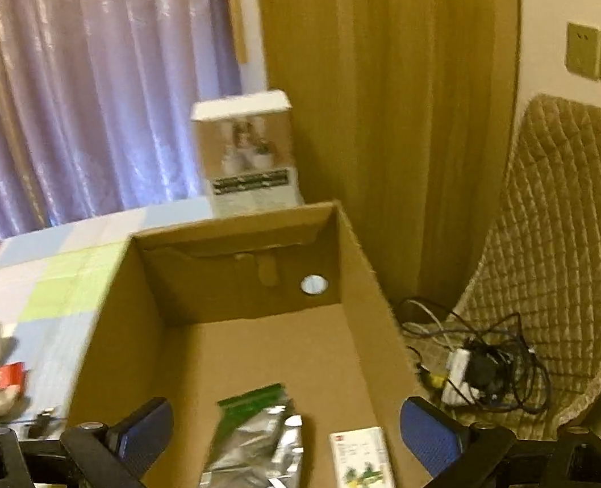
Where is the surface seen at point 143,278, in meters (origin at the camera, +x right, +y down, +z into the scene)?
(-0.160, 0.033, 0.415)

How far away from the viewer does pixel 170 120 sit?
1.48 metres

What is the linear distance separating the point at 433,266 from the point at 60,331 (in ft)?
2.57

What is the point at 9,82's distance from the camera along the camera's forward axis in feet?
3.94

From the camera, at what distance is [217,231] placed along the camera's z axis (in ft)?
1.35

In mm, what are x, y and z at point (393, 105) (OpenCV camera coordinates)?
(170, -256, 741)

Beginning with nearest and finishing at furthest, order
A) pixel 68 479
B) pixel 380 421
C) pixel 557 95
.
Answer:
1. pixel 68 479
2. pixel 380 421
3. pixel 557 95

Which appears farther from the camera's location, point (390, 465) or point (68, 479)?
point (390, 465)

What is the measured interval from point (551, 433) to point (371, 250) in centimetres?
51.6

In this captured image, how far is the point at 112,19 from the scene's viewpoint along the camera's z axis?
1.24m

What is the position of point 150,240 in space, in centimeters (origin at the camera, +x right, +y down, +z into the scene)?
(-14.8, -0.6, 40.6)

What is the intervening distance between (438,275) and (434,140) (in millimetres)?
338

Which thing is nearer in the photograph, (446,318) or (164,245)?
(164,245)

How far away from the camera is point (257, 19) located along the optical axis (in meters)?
0.66

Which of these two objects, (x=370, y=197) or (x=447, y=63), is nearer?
(x=447, y=63)

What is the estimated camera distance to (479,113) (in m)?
0.78

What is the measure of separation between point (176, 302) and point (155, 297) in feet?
0.08

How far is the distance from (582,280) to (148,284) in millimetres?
620

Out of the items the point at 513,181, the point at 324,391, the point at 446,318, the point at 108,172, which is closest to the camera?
the point at 324,391

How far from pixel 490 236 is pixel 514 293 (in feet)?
0.44

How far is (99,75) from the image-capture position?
1.34 metres

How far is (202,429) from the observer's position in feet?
1.15

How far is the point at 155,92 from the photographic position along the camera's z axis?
1412 millimetres
